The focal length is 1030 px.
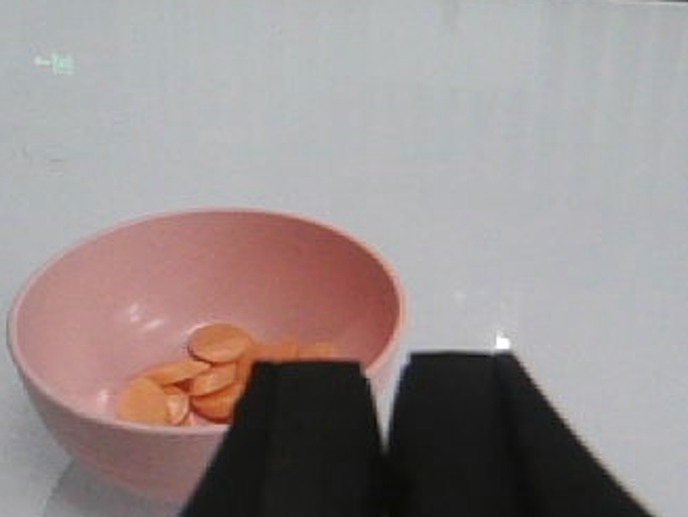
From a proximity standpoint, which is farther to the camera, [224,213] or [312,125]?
[312,125]

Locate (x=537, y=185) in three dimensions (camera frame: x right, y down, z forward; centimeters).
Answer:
(10.9, -4.1, 57.8)

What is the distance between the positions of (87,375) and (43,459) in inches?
1.27

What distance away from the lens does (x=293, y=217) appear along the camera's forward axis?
42.2 cm

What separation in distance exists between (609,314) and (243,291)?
6.54 inches

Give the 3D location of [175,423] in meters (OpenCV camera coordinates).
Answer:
(-0.061, 0.059, 0.386)

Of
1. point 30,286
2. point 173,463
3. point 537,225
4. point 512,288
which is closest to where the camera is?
point 173,463

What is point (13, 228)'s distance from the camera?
0.522m

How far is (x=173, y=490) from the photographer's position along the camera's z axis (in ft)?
1.092

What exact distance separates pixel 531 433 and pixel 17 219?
0.472 m

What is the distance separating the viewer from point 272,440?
0.318ft

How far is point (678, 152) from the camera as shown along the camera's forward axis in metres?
0.620

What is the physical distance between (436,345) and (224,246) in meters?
0.100

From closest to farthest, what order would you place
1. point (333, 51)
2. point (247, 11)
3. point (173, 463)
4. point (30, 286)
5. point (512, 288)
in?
1. point (173, 463)
2. point (30, 286)
3. point (512, 288)
4. point (333, 51)
5. point (247, 11)

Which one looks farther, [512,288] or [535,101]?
[535,101]

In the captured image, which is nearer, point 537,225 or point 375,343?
point 375,343

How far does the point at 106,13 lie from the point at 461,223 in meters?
0.412

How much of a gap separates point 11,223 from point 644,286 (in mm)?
312

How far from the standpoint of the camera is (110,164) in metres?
0.585

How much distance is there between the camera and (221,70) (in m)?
0.716

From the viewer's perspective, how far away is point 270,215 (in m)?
0.427

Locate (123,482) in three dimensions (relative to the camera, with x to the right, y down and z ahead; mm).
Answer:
(-69, 69, 335)

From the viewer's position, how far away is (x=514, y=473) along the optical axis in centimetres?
9.1
